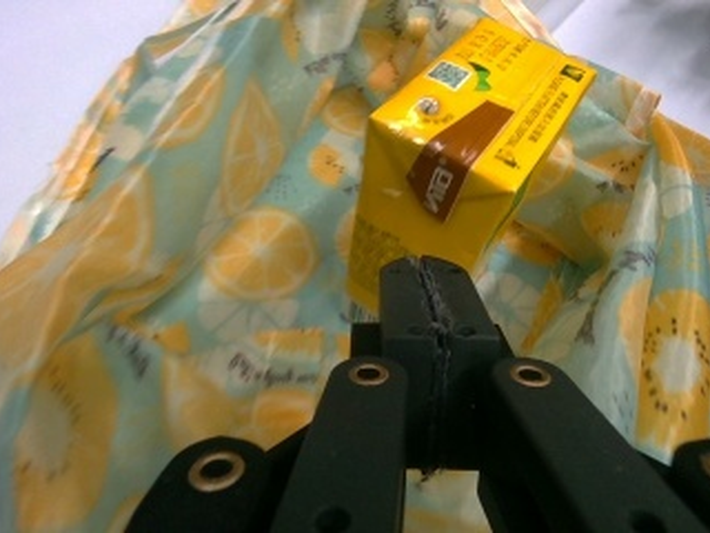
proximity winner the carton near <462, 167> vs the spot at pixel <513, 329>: the carton near <462, 167>
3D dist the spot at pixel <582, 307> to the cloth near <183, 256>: 5.0in
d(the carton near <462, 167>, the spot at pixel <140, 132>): 4.4in
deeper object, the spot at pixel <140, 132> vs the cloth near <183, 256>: the spot at pixel <140, 132>
